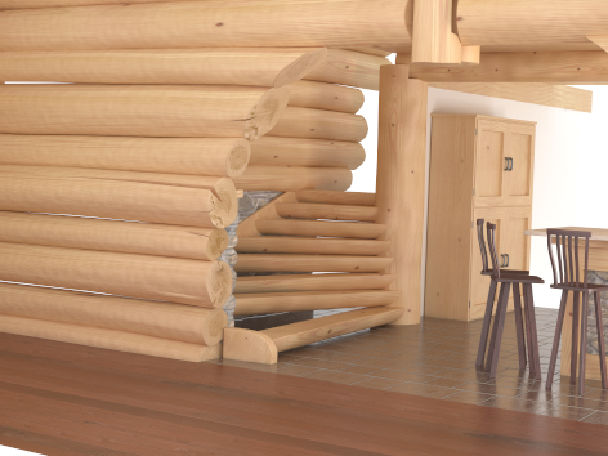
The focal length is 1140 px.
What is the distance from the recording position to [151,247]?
34.1 ft

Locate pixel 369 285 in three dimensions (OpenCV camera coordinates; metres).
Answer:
(0.72, 0.63, 12.59)

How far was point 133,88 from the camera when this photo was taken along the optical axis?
419 inches

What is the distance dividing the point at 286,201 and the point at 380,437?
6.01 metres

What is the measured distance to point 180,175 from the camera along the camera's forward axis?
1034cm

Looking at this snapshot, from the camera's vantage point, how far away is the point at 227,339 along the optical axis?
33.8ft

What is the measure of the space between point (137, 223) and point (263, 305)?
1.47 meters

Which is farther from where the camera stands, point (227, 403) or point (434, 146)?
point (434, 146)

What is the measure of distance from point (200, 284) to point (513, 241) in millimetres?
5555

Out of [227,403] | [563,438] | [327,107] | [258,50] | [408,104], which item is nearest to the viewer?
[563,438]

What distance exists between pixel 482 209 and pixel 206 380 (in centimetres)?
520

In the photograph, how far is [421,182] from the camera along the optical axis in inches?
507

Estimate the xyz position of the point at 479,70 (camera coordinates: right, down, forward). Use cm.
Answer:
(189, -170, 1218)

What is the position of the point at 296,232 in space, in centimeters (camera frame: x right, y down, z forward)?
(-8, 5, 1286)

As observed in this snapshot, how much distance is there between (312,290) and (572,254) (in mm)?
3209

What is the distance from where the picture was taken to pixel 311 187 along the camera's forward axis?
13600mm

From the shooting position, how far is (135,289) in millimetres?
10508

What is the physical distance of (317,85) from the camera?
13581 mm

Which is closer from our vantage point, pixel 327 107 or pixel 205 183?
pixel 205 183

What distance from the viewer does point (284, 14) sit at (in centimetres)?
952

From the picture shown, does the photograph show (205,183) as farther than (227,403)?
Yes

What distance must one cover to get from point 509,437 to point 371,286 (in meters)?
5.06

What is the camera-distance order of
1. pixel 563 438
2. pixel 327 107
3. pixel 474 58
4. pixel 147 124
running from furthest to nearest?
pixel 327 107
pixel 147 124
pixel 474 58
pixel 563 438
